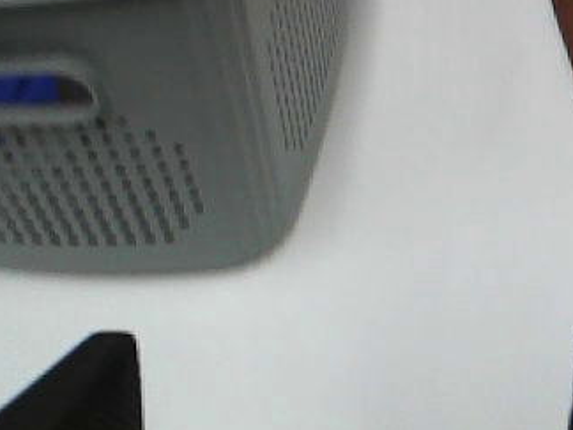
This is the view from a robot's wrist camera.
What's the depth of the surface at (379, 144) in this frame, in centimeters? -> 53.6 centimeters.
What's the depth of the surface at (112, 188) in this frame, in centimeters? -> 43.8 centimeters.
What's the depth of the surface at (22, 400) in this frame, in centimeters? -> 9.9 centimeters.
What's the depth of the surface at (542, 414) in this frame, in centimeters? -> 40.5 centimeters.
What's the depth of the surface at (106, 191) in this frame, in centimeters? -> 44.0 centimeters.
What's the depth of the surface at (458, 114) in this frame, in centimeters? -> 54.3 centimeters.
